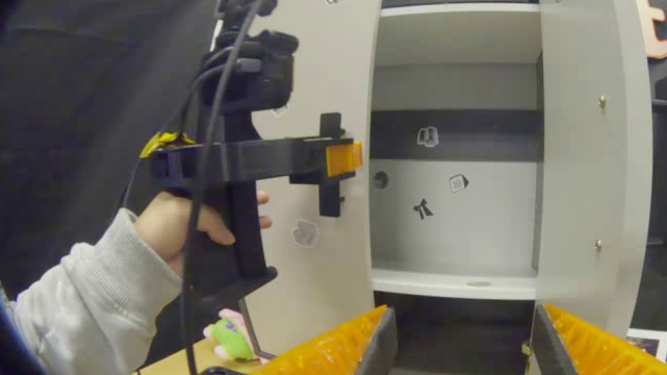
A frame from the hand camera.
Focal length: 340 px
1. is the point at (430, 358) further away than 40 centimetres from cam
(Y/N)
Y
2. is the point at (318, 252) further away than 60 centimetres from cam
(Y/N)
N
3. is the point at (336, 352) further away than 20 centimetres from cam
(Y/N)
N
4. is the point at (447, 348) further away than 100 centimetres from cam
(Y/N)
N
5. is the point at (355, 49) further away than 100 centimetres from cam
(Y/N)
N
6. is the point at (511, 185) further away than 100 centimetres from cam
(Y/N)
N
